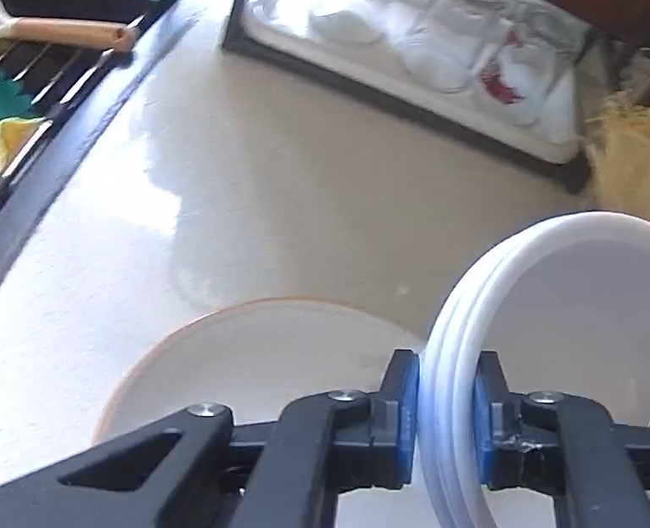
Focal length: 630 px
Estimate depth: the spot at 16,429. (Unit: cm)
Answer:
27
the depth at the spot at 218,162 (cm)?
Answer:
38
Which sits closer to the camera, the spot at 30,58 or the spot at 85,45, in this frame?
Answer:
spot at 85,45
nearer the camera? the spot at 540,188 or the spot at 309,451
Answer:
spot at 309,451
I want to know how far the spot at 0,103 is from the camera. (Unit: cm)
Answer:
44
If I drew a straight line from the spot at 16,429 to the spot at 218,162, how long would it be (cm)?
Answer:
20
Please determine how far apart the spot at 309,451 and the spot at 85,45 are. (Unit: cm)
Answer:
41
